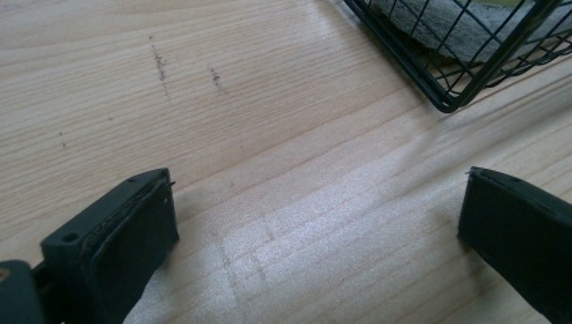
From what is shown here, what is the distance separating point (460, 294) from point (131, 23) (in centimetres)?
17.8

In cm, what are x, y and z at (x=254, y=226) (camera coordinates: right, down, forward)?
(-1.1, 2.1, 9.9)

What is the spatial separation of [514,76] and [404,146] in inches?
2.51

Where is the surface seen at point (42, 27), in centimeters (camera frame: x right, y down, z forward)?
(-11.9, -6.6, 14.2)

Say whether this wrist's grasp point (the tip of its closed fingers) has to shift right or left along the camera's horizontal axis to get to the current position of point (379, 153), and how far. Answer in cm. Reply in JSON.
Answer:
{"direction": "right", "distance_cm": 2.6}

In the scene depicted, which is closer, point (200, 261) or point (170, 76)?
point (200, 261)

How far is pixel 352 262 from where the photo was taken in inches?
3.67

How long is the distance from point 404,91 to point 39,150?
148mm

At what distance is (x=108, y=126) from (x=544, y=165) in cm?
16.8

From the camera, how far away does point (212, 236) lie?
0.097 metres

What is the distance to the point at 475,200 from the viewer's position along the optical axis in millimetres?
79

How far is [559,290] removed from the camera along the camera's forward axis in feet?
0.199

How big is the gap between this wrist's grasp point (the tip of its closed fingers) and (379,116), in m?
0.038

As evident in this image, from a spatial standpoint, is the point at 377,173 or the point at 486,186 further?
the point at 377,173

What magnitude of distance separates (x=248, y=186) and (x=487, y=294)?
8.3cm

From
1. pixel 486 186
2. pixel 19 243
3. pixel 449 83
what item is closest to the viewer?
pixel 486 186

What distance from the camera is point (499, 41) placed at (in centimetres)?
8.7

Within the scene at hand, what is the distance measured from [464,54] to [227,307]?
0.408 feet

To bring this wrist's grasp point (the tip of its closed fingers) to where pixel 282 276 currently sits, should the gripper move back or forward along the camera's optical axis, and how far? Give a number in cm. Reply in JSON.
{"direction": "back", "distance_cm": 2.2}

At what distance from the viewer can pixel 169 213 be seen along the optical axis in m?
0.081

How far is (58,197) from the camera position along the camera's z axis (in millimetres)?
104

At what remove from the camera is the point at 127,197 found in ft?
0.219

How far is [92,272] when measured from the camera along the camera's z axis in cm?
5.4

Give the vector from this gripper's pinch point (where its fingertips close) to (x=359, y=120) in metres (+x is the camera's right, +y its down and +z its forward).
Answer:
(0.020, -0.024, 0.004)

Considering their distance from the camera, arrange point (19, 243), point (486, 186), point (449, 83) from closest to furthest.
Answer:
point (486, 186), point (19, 243), point (449, 83)

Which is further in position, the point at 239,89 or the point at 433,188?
the point at 239,89

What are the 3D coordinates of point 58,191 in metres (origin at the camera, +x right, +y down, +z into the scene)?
(-0.082, 0.010, 0.105)
